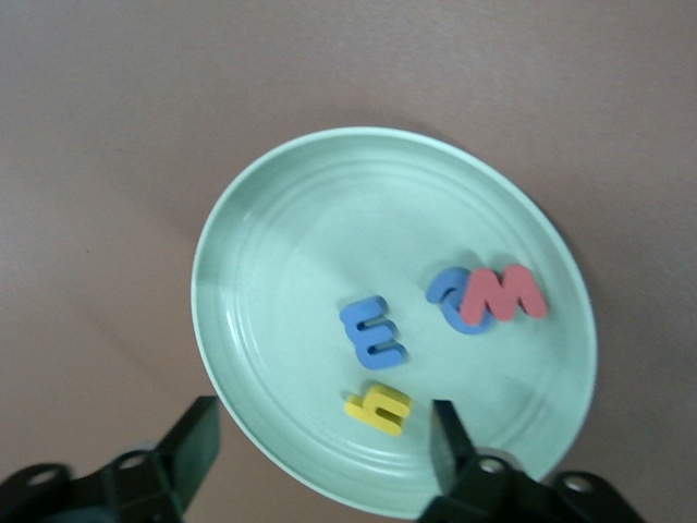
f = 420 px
the green plate seen at (273, 218) camera depth = 22 cm
the spot at (243, 217) camera depth = 22 cm
the spot at (485, 90) camera depth = 18 cm
the spot at (331, 74) camera depth = 20 cm
the spot at (564, 415) camera depth = 18 cm
